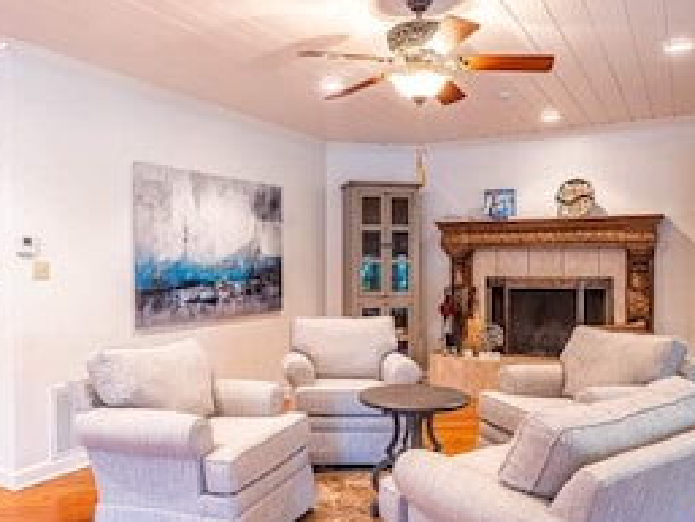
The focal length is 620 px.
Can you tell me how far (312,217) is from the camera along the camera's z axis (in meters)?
6.07

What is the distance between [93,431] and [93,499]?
1.03 m

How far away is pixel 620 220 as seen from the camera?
5355 mm

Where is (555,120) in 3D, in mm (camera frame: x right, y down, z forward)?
(1767, -1198, 5367)

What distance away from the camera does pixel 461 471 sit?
6.42 feet

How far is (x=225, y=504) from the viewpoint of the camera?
248cm

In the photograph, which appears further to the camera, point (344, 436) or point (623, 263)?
point (623, 263)

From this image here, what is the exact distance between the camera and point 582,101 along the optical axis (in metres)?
4.74

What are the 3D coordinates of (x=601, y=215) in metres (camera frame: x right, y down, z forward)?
(2.25, -0.40, 5.59)

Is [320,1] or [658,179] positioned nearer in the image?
[320,1]

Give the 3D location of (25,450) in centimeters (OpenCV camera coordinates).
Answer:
(-184, 108, 345)

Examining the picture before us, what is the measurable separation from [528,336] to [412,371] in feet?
7.98

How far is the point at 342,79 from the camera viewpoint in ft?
13.4

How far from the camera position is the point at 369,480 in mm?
3506

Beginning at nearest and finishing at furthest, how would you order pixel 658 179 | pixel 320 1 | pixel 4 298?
1. pixel 320 1
2. pixel 4 298
3. pixel 658 179

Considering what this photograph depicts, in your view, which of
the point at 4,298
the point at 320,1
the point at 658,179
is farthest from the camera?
the point at 658,179

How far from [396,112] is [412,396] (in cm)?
265

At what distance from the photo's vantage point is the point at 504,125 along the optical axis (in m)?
5.54

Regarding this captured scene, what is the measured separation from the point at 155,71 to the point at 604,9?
2601mm

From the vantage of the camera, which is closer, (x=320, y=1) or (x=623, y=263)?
(x=320, y=1)

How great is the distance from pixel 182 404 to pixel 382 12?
2.10 m

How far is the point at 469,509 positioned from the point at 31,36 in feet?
10.5

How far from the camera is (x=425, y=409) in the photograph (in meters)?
2.97
